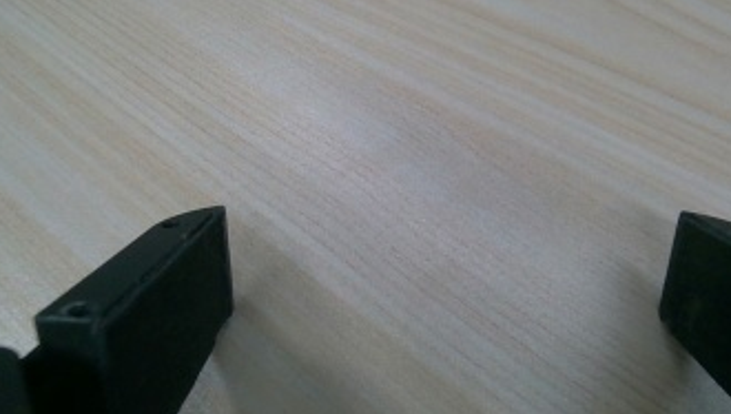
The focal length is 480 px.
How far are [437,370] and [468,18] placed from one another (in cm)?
9.7

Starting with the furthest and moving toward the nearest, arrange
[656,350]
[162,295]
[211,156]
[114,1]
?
[114,1]
[211,156]
[656,350]
[162,295]

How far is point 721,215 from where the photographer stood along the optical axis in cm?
10.5

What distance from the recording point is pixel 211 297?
81 millimetres

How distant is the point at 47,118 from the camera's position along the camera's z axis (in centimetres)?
12.8

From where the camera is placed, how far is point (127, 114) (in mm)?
127

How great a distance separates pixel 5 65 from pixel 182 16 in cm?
4.9

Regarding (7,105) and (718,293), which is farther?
(7,105)

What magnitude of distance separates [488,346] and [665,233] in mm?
49

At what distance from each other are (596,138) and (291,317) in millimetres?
84

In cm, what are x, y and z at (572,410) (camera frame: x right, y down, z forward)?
(4.0, 3.9, 9.0)

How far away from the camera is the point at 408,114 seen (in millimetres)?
122

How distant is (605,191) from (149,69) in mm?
122

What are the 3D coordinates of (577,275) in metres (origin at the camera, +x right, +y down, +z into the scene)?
(0.046, 0.015, 0.101)

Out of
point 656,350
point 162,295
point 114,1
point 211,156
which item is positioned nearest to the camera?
point 162,295

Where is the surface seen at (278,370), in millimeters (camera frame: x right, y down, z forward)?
(-17, 32, 97)

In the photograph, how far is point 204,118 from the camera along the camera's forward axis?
125mm

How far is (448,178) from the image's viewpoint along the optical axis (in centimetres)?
11.4

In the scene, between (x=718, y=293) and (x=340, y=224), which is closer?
(x=718, y=293)

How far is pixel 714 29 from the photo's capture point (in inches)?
5.09

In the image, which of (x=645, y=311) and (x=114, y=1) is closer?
(x=645, y=311)

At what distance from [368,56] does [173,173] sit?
0.059 meters

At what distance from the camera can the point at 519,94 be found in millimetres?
123
